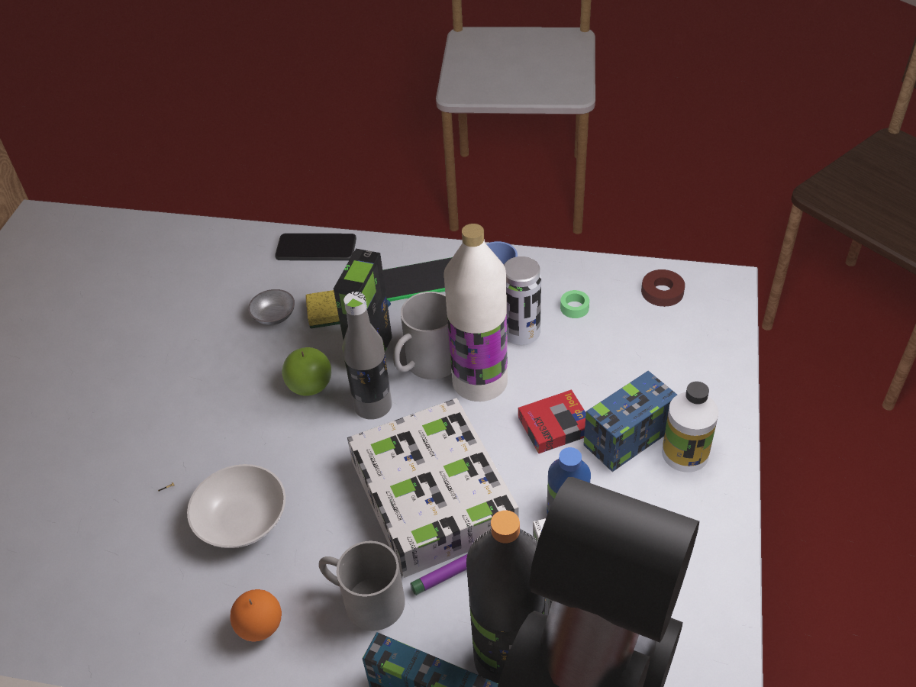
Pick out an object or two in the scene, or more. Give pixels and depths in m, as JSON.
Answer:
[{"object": "box", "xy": [553, 420], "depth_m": 1.481}, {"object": "marker", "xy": [439, 575], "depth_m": 1.323}]

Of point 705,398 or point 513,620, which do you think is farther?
point 705,398

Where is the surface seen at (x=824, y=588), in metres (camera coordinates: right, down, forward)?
(0.808, 0.540, 2.191)

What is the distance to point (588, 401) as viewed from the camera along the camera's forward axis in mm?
1536

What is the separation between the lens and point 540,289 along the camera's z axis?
1550mm

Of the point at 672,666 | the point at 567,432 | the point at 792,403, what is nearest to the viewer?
the point at 672,666

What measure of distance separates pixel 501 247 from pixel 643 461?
0.446m

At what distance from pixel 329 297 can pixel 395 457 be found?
392 mm

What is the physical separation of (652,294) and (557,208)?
149.6 cm

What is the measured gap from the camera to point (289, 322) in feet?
5.527

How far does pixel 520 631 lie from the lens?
84.4 centimetres

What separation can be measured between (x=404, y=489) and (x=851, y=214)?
1.485 meters

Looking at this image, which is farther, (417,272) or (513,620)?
(417,272)

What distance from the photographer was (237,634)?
1.268m

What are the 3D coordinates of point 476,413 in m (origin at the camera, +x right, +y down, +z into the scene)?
(0.029, 0.108, 1.531)

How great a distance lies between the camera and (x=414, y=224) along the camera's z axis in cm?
309.9

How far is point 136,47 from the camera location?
3.912m

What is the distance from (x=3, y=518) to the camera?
1.440 meters
